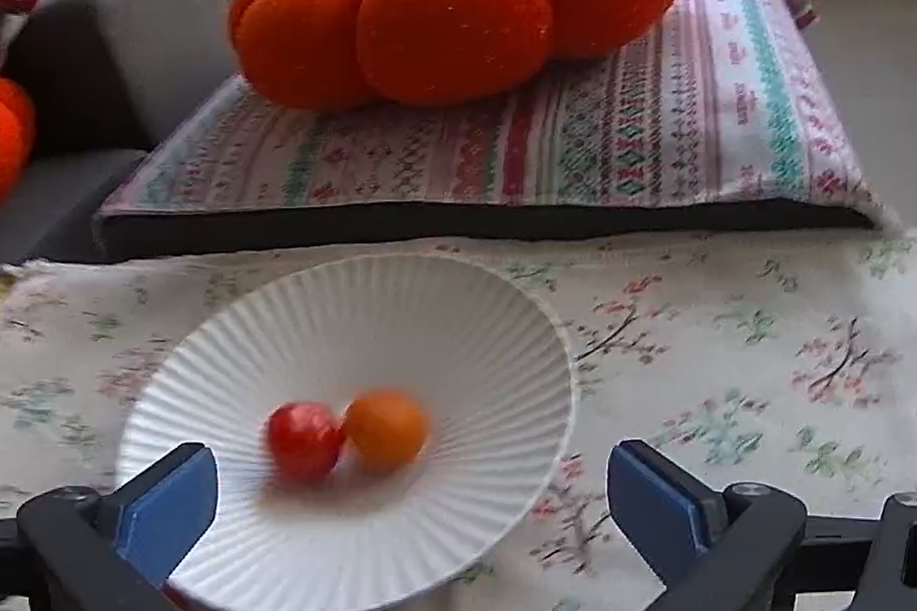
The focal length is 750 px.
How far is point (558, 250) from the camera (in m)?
0.433
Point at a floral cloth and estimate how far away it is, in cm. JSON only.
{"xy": [870, 361], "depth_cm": 31.3}
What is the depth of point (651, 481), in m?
0.109
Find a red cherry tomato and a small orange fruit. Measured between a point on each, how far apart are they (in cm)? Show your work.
Red cherry tomato: pixel (304, 441), depth ≈ 32.1 cm
Small orange fruit: pixel (386, 428), depth ≈ 32.6 cm
Gap in the image plane ≈ 3.6 cm
Depth gap = 32.6 − 32.1 = 0.5 cm
Total distance = √(gap in the image plane² + depth gap²) = √(3.6² + 0.5²) = 3.6 cm
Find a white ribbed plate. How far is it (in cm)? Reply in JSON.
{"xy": [419, 321], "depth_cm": 38.3}
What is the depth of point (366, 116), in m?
0.515
